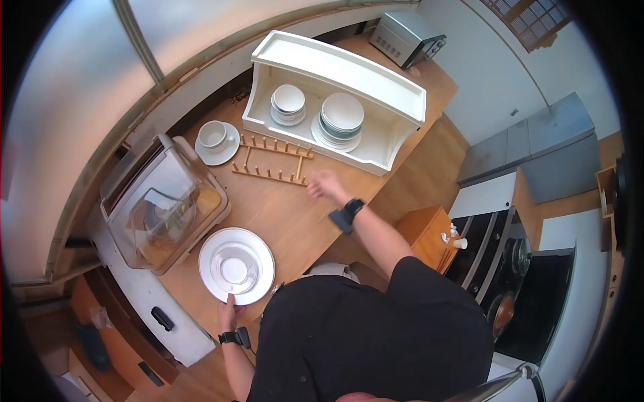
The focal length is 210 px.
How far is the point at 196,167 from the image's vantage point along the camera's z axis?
1.572 ft

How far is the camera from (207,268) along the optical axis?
22.77 inches

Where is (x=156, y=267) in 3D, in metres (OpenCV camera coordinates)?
(-0.471, 0.189, 0.455)

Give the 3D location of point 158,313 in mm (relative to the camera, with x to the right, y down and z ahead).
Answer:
(-603, 421, 535)

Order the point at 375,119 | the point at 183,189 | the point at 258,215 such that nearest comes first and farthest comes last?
1. the point at 183,189
2. the point at 258,215
3. the point at 375,119

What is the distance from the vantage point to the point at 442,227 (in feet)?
3.84

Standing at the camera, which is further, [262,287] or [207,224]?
[262,287]

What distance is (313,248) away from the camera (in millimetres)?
690

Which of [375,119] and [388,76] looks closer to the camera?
[388,76]

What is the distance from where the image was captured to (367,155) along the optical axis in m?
0.75

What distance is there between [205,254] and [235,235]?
0.13m

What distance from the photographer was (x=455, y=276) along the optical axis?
112.0 cm

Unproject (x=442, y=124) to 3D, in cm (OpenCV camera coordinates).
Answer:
(140.9, -88.1, 185.2)

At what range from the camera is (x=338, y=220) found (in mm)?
517

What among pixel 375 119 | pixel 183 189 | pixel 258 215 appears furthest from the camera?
pixel 375 119

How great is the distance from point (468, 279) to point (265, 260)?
1142 millimetres

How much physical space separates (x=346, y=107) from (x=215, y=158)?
493 millimetres

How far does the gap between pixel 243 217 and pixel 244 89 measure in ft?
1.71

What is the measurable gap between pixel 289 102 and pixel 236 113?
23.8cm

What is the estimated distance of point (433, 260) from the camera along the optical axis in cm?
113.9

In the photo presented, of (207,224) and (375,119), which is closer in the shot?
(207,224)

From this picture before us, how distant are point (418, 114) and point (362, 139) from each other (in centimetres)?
26.1

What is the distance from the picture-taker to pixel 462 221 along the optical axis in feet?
4.46
